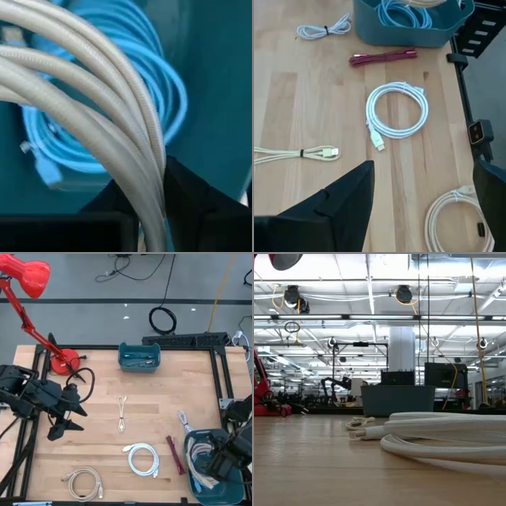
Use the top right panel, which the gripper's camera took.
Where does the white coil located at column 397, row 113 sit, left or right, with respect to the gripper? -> left
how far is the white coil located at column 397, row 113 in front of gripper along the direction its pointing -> 14.8 in
